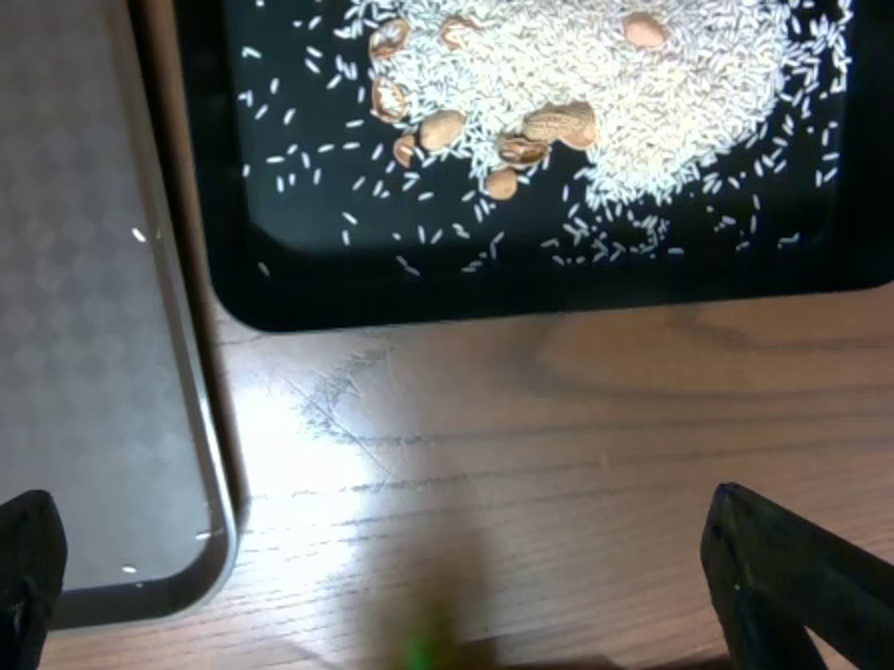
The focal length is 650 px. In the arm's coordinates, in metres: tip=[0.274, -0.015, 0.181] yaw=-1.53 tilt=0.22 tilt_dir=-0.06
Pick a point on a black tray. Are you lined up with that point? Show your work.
Black tray: at (863, 223)
Spot straight below the gripper: (361, 305)
Error right in the image: about 0.210 m
Error up in the image: about 0.035 m
Image right, in the arm's axes = (cos(yaw), sin(yaw)) = (cos(-1.53), sin(-1.53)) = (0.041, -0.999)
Image up, in the arm's axes = (-sin(yaw), cos(yaw)) = (0.999, 0.041)
Move = error right * image right + error up * image up = 0.210 * (0.041, -0.999) + 0.035 * (0.999, 0.041) = (0.044, -0.208) m
Target = tip + move = (0.274, -0.015) + (0.044, -0.208) = (0.318, -0.223) m
Length of the move = sqrt(0.044^2 + (-0.208)^2) = 0.213 m
Lined up (within 0.02 m)? 0.213 >= 0.02, so no
